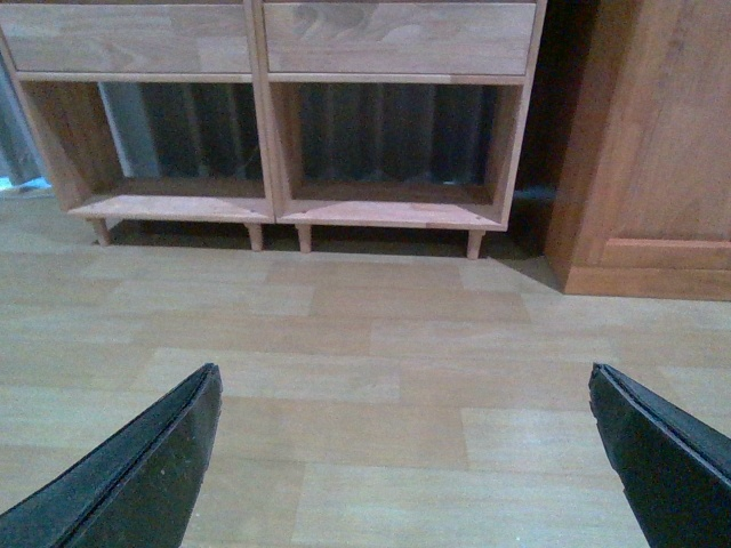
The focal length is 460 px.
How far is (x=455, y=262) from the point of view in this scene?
1.21 metres

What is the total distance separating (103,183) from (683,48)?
1457 mm

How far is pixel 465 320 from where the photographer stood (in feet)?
3.26

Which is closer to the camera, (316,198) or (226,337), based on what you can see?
(226,337)

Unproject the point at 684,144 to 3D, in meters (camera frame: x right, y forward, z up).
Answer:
(0.646, 0.912, 0.274)

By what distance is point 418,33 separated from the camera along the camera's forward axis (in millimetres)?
936

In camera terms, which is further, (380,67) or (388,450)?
(380,67)

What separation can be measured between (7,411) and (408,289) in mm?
800

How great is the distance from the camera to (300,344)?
3.000 feet

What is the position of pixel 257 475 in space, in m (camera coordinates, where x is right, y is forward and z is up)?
(-0.158, 0.661, -0.287)

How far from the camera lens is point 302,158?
1.37 m

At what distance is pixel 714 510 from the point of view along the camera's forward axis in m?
0.07

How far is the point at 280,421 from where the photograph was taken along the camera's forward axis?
2.451 feet

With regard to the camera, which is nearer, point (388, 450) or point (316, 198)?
point (388, 450)

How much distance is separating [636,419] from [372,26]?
1013 millimetres

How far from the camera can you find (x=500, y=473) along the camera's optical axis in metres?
0.67

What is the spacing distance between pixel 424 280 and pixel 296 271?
0.32 metres

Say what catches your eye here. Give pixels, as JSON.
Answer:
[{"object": "shelf", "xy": [257, 115]}]
